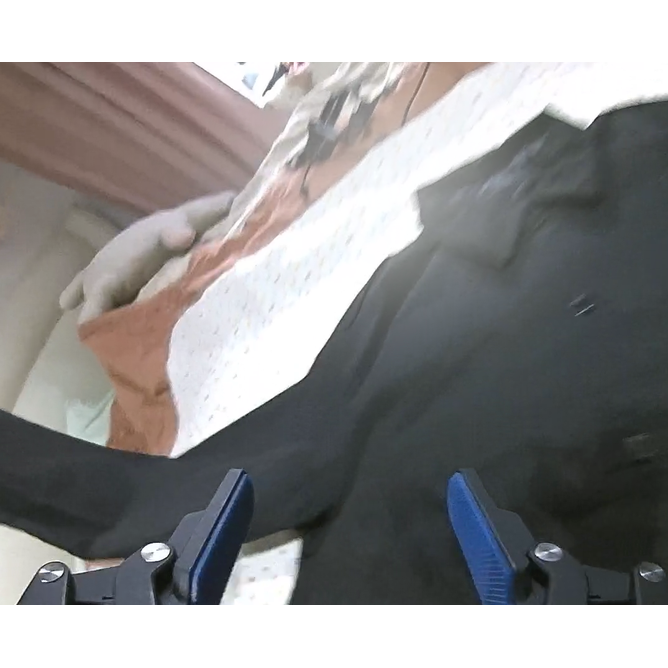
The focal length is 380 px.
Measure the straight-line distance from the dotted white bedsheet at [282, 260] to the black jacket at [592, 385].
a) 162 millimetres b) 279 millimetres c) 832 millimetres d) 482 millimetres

d)

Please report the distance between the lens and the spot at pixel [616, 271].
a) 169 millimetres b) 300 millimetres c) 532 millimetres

a)

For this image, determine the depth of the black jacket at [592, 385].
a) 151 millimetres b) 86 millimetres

a)

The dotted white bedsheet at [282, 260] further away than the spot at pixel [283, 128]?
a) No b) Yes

a)

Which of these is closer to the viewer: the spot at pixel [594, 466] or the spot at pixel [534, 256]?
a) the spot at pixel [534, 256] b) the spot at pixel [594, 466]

b)

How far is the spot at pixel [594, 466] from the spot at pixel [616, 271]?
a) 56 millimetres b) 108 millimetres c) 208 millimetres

b)

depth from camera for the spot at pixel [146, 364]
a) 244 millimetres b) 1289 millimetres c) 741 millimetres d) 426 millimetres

c)

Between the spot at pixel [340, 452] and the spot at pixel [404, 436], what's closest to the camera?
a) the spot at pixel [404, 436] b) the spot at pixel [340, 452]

a)

